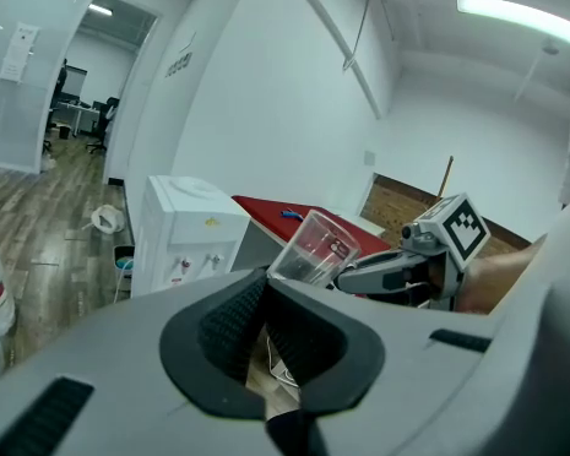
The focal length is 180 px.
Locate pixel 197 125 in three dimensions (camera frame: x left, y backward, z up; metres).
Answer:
(0.391, -0.690, 0.454)

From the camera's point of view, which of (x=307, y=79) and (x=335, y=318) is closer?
(x=335, y=318)

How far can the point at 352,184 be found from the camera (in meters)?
2.378

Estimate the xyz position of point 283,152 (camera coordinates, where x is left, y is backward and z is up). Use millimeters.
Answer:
(2, -1175, 506)

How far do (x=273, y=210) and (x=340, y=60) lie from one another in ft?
4.358

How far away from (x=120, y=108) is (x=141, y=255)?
2288mm

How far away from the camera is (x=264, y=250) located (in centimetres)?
128.8

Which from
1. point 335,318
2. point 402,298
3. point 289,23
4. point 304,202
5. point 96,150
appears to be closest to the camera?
point 335,318

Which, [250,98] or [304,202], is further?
[304,202]

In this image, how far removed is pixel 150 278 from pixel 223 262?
0.255 meters

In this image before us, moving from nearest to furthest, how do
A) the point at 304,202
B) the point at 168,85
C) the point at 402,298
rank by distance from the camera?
the point at 402,298, the point at 168,85, the point at 304,202

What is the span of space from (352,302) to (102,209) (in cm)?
208.8

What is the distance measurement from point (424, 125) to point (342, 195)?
1.531 metres

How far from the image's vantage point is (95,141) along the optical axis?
2.452 metres

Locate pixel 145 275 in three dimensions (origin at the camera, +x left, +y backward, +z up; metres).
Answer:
(0.440, -0.504, -0.170)

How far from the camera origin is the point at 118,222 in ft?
4.312

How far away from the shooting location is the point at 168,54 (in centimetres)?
112.3

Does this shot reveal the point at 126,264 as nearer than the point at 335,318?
No

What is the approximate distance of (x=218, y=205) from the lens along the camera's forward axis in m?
0.543

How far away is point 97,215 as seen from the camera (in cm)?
118.9

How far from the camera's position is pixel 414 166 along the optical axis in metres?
2.129

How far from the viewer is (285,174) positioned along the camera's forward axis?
4.269ft

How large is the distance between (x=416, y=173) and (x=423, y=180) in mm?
136
